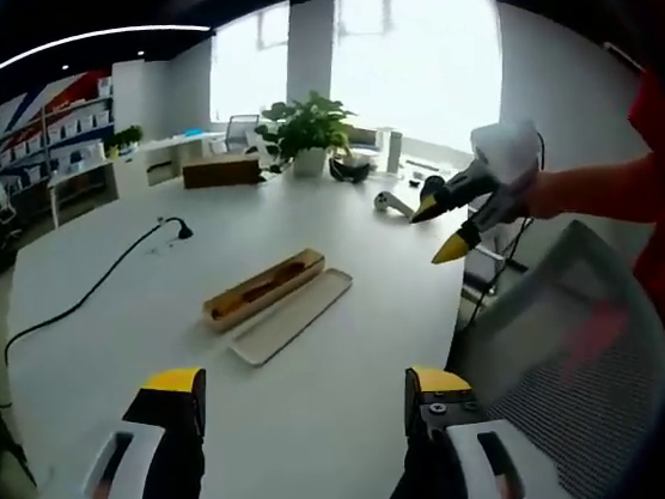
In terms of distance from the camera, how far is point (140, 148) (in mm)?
2247

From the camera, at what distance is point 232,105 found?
11.096 feet

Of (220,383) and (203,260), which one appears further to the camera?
(203,260)

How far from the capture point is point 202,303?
366 millimetres

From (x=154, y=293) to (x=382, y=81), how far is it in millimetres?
2684

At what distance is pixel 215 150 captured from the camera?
2.849 meters

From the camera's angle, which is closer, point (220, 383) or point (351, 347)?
point (220, 383)

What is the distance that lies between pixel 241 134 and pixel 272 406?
3226mm

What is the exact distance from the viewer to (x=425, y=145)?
223.3 centimetres

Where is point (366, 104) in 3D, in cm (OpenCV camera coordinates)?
(38.1, -153.3, 235.8)

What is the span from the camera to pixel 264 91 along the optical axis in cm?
298.8

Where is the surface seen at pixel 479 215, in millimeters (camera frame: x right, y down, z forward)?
(173, -40, 260)

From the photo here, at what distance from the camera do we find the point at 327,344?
1.087 ft

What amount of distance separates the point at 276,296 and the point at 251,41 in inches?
161.06

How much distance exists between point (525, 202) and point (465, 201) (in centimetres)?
8.9

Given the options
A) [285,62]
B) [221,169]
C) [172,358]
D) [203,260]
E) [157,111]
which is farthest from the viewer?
[157,111]

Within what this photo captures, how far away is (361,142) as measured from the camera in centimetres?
192.4

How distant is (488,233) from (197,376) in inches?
11.93

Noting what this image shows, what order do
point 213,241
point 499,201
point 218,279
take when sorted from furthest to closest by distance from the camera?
point 213,241 > point 218,279 > point 499,201

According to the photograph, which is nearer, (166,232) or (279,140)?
(166,232)

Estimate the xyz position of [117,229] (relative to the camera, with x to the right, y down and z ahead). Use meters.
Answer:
(-0.635, -0.065, 0.550)

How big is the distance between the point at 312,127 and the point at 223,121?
364.1cm

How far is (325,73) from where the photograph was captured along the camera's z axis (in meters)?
2.319
